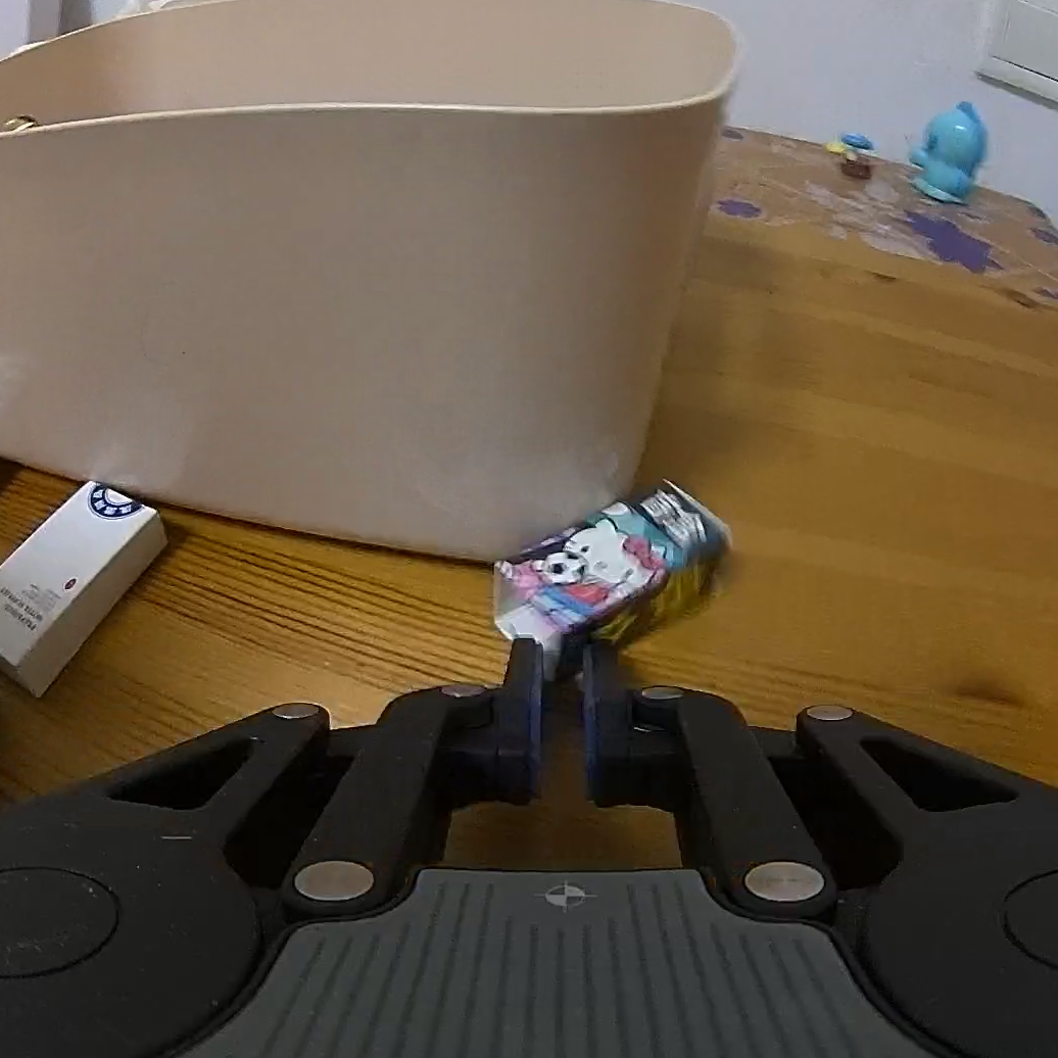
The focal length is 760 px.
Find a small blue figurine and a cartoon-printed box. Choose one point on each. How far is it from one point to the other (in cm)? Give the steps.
Small blue figurine: pixel (952, 150), depth ≈ 42.3 cm
Cartoon-printed box: pixel (639, 561), depth ≈ 16.7 cm
Gap in the image plane ≈ 33.6 cm
Depth gap = 42.3 − 16.7 = 25.6 cm
Distance = √(gap in the image plane² + depth gap²) = √(33.6² + 25.6²) = 42.2 cm
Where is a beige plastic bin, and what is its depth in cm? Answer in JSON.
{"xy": [350, 261], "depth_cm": 12.5}
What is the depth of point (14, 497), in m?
0.199
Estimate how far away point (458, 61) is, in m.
0.276
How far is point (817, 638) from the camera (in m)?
0.182
